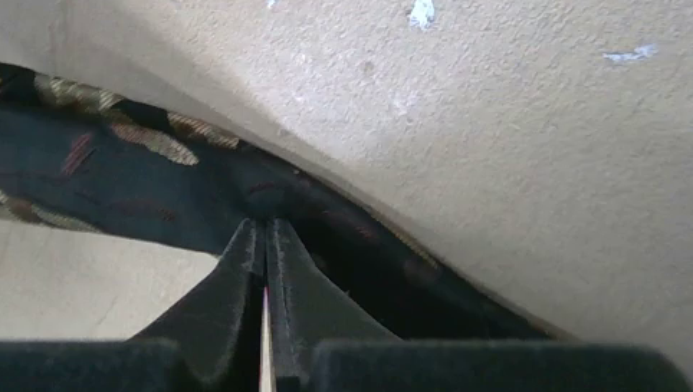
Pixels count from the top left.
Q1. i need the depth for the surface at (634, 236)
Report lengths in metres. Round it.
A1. 0.12

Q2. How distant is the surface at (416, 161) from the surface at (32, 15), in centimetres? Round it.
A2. 12

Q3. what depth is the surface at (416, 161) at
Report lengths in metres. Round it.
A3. 0.13

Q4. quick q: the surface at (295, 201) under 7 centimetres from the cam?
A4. no

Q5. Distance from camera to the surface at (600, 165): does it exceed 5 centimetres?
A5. yes

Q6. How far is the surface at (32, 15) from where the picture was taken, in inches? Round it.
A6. 7

